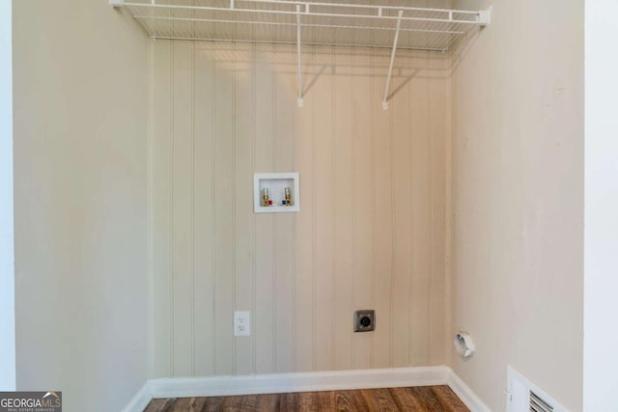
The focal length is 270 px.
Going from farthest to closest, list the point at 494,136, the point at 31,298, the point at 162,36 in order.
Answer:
the point at 162,36 > the point at 494,136 > the point at 31,298

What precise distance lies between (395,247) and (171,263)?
3.73 feet

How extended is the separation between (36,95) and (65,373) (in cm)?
82

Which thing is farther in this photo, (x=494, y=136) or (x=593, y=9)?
(x=494, y=136)

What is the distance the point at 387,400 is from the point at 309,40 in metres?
1.81

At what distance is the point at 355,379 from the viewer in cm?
140

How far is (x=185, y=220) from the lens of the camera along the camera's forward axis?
4.45ft

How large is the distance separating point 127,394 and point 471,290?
1582 mm

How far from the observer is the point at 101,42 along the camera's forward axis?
100 cm

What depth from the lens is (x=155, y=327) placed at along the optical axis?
1.35 metres

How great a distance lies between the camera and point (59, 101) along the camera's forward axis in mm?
813

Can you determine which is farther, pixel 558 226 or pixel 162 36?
pixel 162 36

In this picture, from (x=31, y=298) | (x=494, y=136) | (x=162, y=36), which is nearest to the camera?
(x=31, y=298)

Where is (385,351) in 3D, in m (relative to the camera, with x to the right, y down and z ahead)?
(0.40, 0.76, 1.43)

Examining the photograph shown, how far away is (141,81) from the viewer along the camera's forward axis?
127 centimetres

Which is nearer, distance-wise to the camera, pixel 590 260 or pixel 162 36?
pixel 590 260

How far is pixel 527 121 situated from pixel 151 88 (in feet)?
5.22

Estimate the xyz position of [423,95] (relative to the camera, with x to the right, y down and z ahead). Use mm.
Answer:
(597, -580, 1428)

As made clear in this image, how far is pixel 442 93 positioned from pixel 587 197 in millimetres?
908

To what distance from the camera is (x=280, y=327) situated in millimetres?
1388

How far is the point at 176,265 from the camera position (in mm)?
1354

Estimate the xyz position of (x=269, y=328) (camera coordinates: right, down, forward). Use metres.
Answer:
(-0.20, 0.62, 1.38)

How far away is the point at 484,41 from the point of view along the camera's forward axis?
116 centimetres
